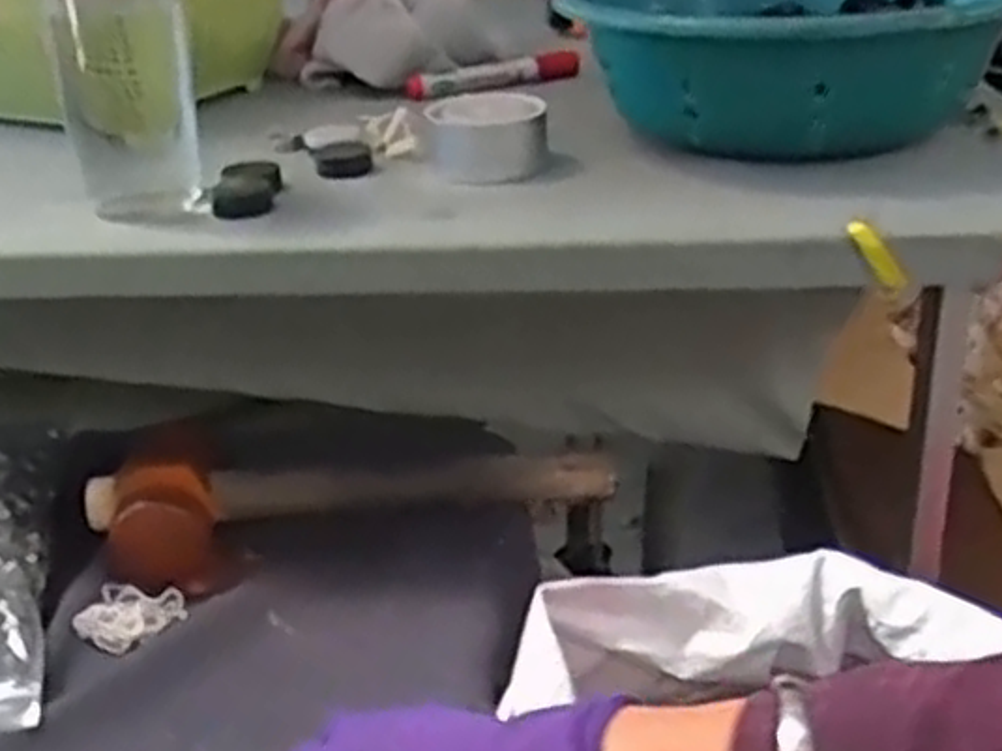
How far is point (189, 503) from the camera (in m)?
0.66
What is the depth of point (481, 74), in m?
0.86
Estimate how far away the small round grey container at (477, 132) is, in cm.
66.6
